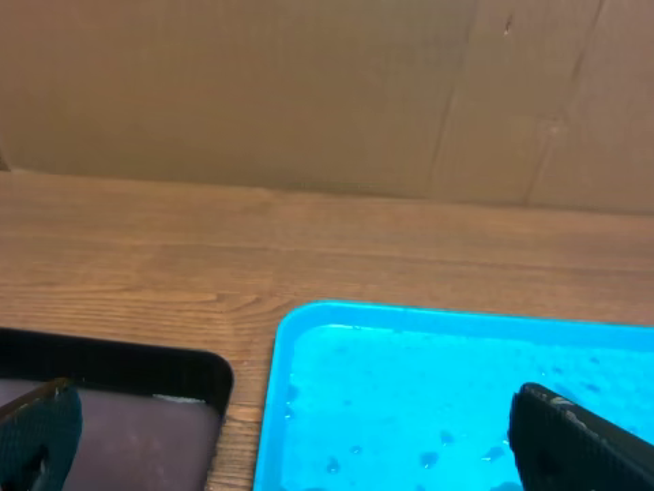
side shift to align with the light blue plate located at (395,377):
Right 0.074 m.
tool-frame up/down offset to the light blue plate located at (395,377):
Down 0.156 m.
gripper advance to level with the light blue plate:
0.179 m.
